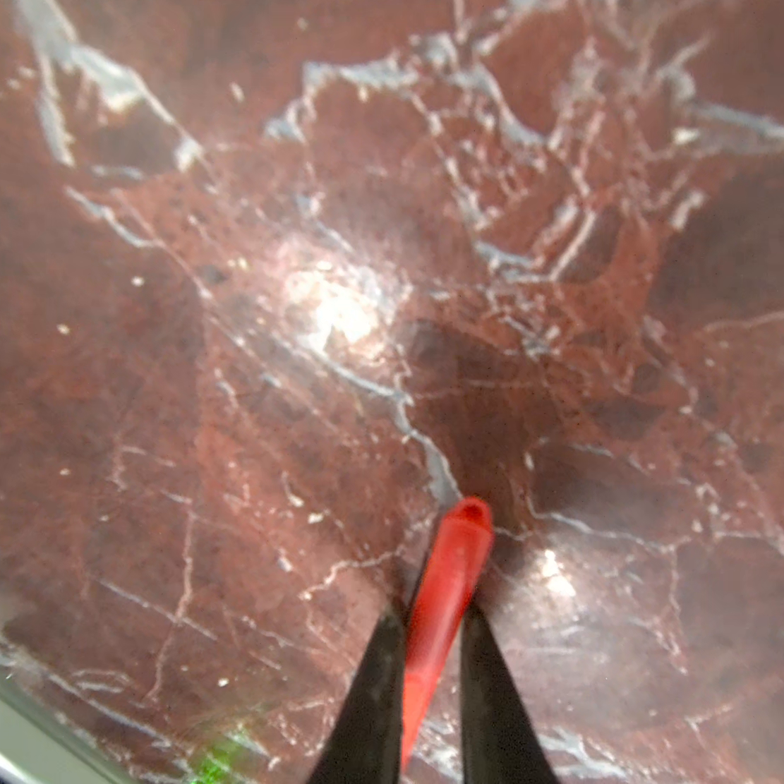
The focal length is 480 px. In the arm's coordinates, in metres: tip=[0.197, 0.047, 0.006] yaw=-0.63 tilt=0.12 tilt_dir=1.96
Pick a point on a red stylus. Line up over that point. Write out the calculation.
Red stylus: pixel (464, 535)
Spot straight below the gripper: (429, 626)
Offset right in the image: about 0.007 m
Offset up in the image: about 0.025 m
Image right, in the arm's axes = (cos(yaw), sin(yaw)) = (cos(-0.63), sin(-0.63)) = (0.808, -0.589)
Image up, in the arm's axes = (-sin(yaw), cos(yaw)) = (0.589, 0.808)
Move = offset right * image right + offset up * image up = 0.007 * (0.808, -0.589) + 0.025 * (0.589, 0.808) = (0.020, 0.016) m
New position = tip + move = (0.197, 0.047) + (0.020, 0.016) = (0.217, 0.063) m
Length of the move = sqrt(0.020^2 + 0.016^2) = 0.026 m
Lined up before the move (within 0.02 m)? 0.026 >= 0.02, so no
